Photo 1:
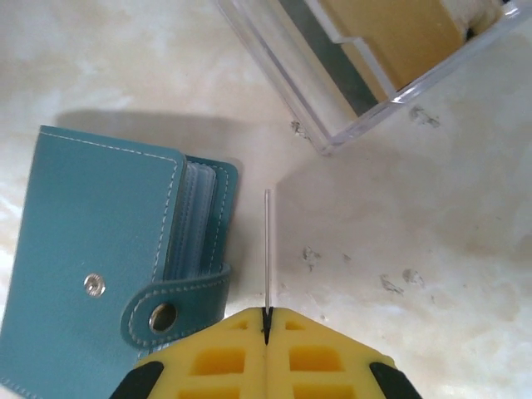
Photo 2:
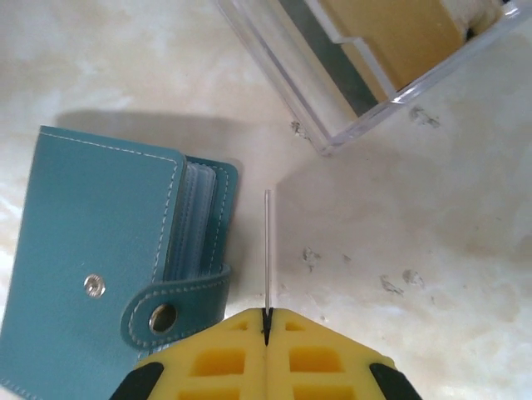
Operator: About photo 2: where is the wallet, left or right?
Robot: left
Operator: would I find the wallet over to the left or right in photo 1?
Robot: left
